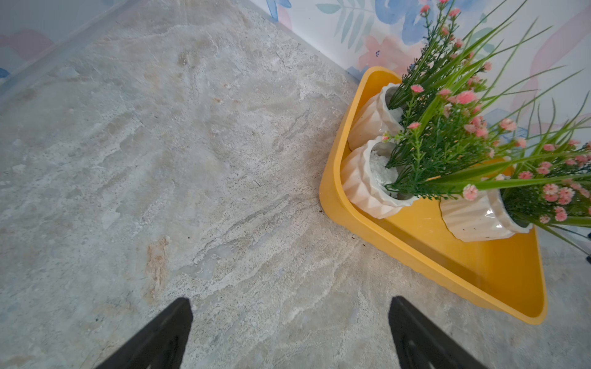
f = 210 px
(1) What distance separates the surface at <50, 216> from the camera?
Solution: About 0.186 m.
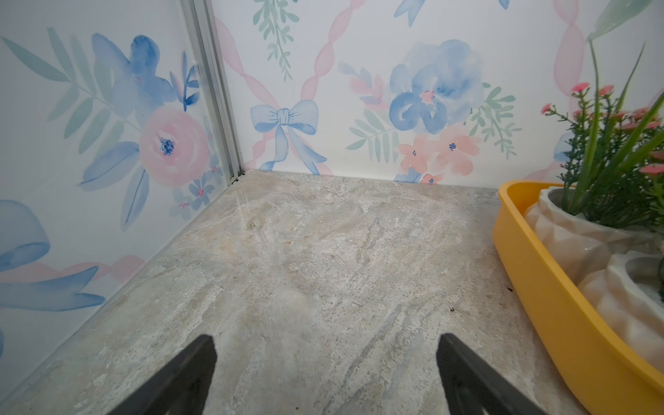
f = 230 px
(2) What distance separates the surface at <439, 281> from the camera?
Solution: About 0.256 m.
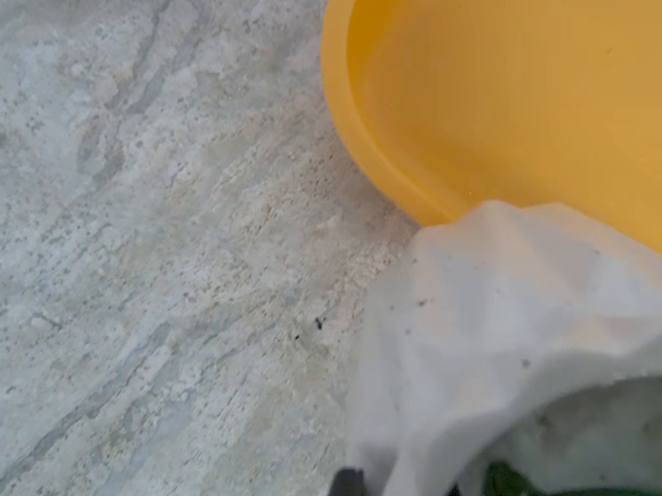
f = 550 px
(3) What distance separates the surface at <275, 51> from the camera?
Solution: About 0.234 m.
